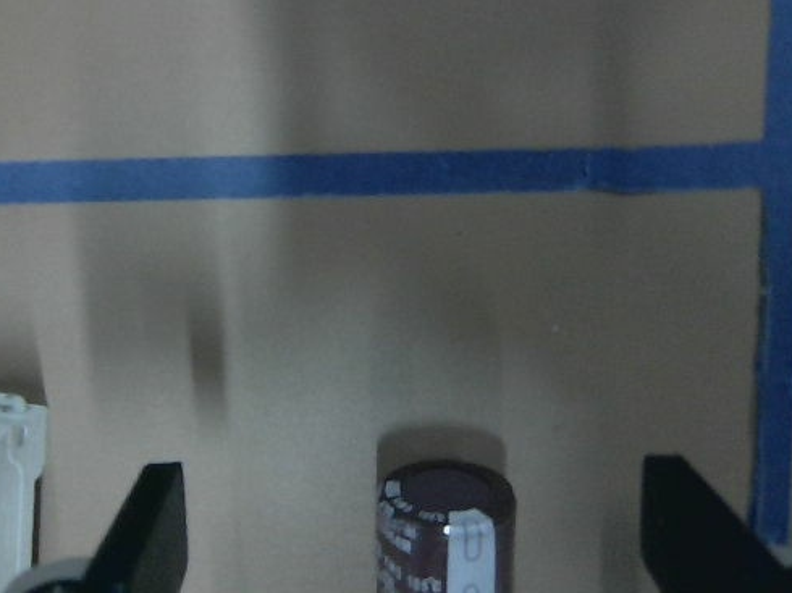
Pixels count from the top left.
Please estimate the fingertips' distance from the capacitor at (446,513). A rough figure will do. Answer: 1 centimeter in a straight line.
